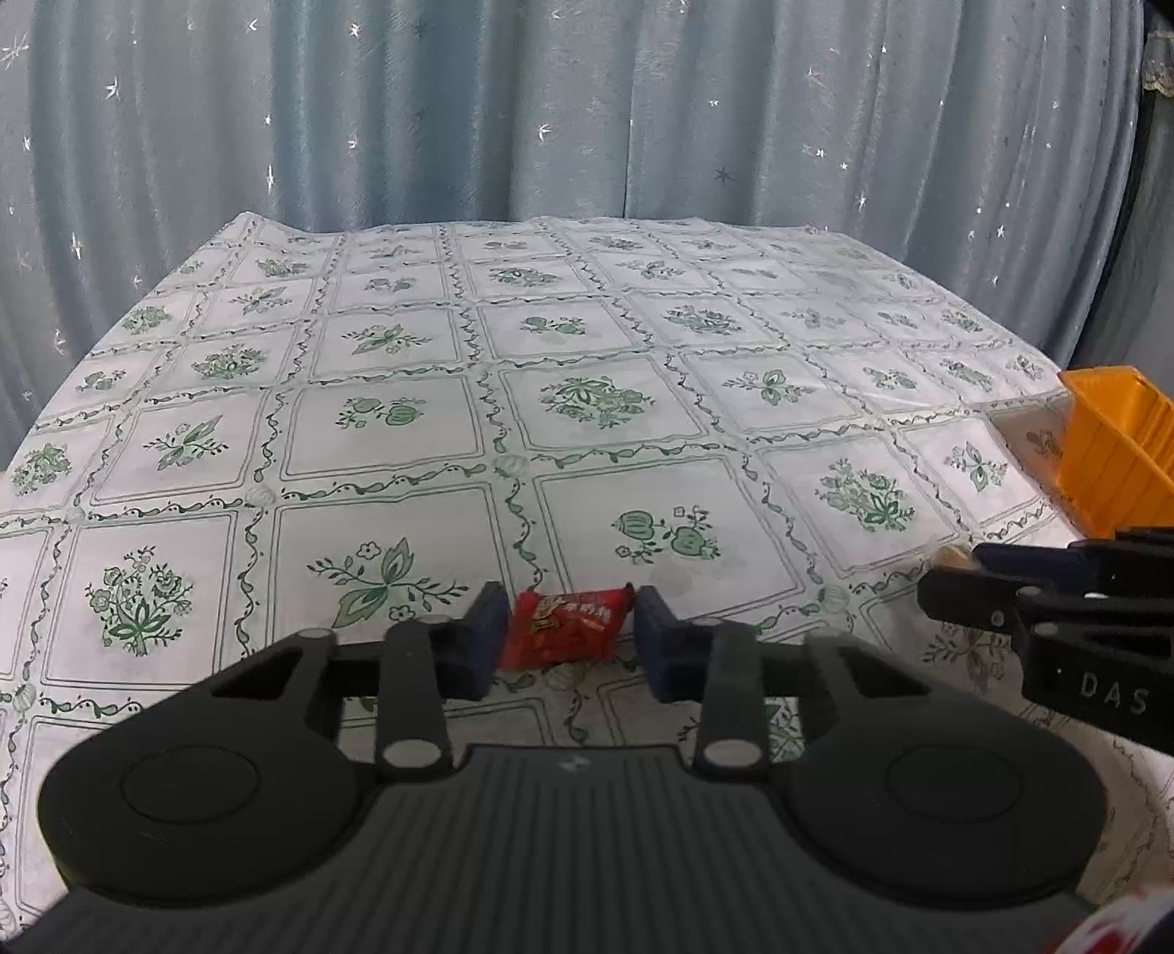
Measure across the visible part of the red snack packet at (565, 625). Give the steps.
Real span ≈ 2.1 cm
Edge pixels: (564, 594), (567, 663)
Span in the image = √((567 - 564)² + (663 - 594)²) = 69 px
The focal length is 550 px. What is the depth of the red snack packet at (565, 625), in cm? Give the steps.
Distance = focal length · real span / span in the image = 550 · 2.1 / 69 = 16.7 cm
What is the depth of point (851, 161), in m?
0.598
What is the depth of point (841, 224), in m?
0.650
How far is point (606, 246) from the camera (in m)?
0.461
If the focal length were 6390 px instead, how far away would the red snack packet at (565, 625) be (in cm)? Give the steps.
Distance = focal length · real span / span in the image = 6390 · 2.1 / 69 = 194.5 cm
